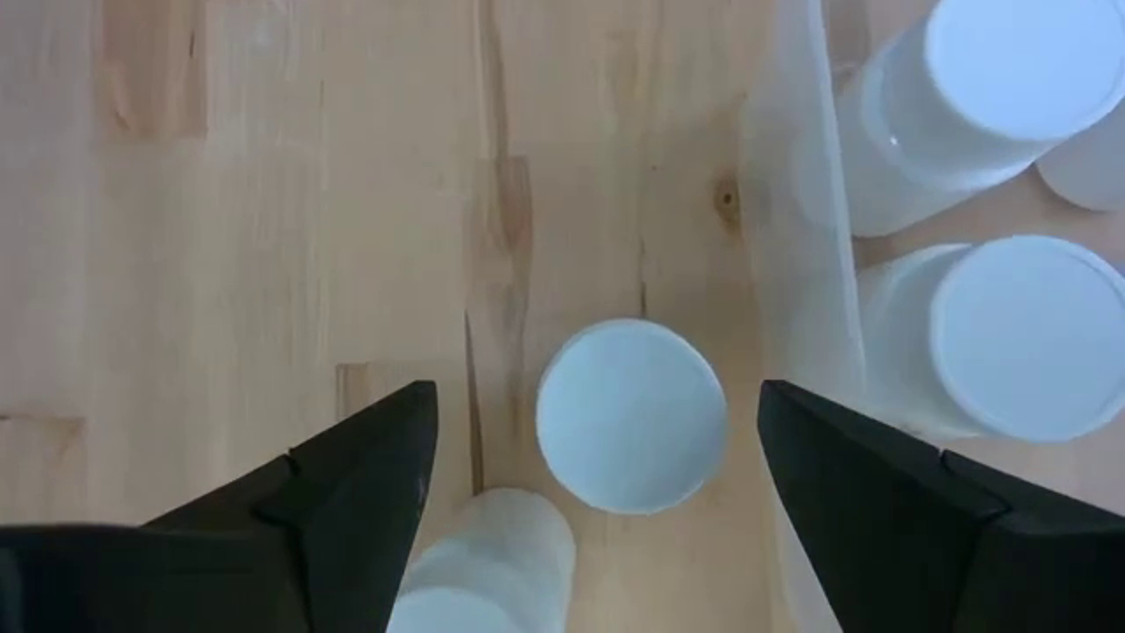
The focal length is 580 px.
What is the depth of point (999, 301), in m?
0.099
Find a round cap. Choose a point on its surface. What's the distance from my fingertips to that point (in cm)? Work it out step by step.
Where the fingertips would meet: pixel (615, 412), depth ≈ 10.9 cm
Round cap: pixel (1029, 299), depth ≈ 9.9 cm
Forward = object depth − fingertip depth = 9.9 − 10.9 = -1.0 cm
Right of the fingertips ≈ 7.1 cm
Down from the fingertips ≈ -2.1 cm
Distance = √(forward² + right² + down²) = √((-1.0)² + 7.1² + (-2.1)²) = 7.5 cm
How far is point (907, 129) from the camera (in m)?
0.114
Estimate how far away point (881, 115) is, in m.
0.119
